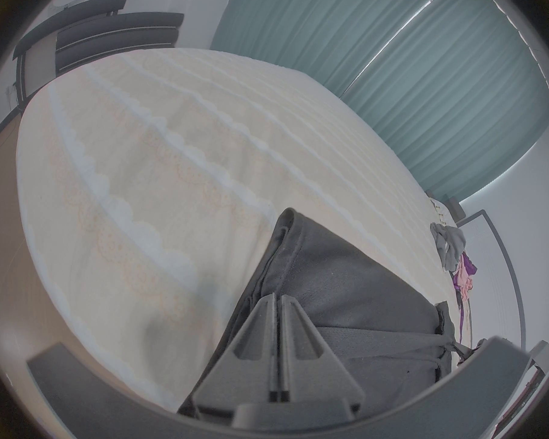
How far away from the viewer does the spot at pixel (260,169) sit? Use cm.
16 cm
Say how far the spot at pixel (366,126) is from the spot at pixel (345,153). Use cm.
75 cm
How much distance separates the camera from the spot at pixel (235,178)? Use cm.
14 cm
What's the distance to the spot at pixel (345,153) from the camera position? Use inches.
12 in
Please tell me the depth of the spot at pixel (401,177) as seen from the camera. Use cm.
57 cm
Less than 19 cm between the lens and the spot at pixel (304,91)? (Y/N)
N
